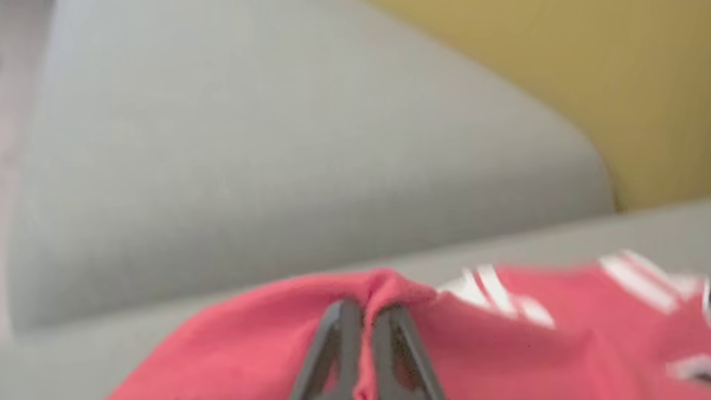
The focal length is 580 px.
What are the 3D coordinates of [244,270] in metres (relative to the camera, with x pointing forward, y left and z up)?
(0.443, 0.085, -0.054)

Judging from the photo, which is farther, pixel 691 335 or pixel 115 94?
pixel 115 94

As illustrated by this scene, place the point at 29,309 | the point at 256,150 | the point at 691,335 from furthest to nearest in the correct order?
the point at 256,150
the point at 29,309
the point at 691,335

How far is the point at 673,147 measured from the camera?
0.57m

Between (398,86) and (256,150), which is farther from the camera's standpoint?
(398,86)

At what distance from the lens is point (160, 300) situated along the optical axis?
1.383 ft

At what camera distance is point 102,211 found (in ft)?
1.43

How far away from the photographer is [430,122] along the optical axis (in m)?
0.55

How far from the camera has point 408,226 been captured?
1.597 ft

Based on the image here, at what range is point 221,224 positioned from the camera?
1.449 ft

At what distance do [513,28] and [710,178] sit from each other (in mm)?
323

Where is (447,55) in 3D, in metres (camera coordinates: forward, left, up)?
(0.762, -0.117, 0.183)

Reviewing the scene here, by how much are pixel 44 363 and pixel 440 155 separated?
356 mm

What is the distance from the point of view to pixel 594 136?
65.0cm

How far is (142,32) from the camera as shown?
2.584 feet

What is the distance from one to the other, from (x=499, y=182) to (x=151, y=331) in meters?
0.34

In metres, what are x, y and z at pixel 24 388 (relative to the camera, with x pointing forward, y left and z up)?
(0.243, 0.144, -0.082)

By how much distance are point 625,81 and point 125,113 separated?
49.7 cm

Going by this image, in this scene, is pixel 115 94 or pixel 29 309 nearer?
pixel 29 309

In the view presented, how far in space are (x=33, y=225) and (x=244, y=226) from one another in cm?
16.1

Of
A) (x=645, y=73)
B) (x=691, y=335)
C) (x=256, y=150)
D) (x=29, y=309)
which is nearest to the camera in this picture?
(x=691, y=335)

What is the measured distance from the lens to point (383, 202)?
48.1 centimetres

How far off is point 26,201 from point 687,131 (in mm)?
592
